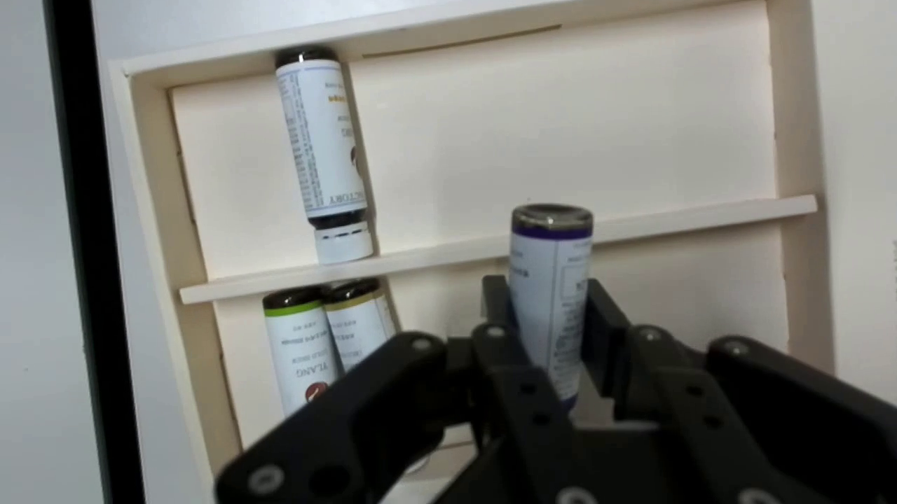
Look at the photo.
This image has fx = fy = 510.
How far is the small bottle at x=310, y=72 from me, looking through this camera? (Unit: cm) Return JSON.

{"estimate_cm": 18.9}

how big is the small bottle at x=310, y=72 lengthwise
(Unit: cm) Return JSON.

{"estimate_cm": 8.1}

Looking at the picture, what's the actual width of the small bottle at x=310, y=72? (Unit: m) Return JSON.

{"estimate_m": 0.023}

